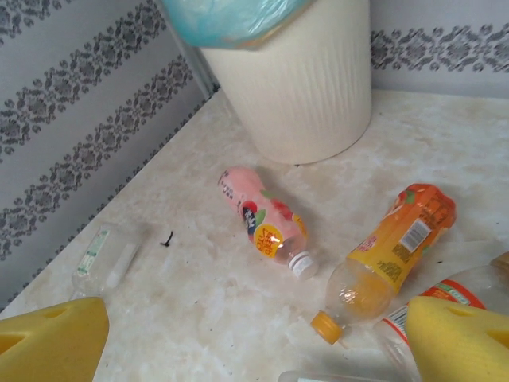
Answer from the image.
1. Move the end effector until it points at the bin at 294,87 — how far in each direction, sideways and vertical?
Correction is 5.3 centimeters to the right and 2.1 centimeters up.
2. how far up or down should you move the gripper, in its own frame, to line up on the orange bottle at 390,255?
In the gripper's frame, the vertical correction needed to align with the orange bottle at 390,255 is 12.1 centimeters down.
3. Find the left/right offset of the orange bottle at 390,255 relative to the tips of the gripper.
From here, 13.8 centimeters to the right.
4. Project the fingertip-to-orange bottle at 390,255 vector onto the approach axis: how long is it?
19.0 centimeters along the approach axis.
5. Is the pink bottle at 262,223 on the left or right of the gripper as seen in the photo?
Pretty sure it's right.
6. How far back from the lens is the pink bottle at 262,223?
Close to 39.4 centimeters.
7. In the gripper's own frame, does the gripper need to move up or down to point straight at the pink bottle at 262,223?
In gripper coordinates, pointing straight at the pink bottle at 262,223 requires the gripper to move down.
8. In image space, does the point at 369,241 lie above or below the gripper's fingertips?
In the camera image, the point at 369,241 is above the gripper's fingertips.
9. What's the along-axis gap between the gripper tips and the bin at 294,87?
35.5 centimeters ahead.
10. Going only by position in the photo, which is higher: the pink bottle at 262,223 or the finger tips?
The pink bottle at 262,223 is higher in the photo.
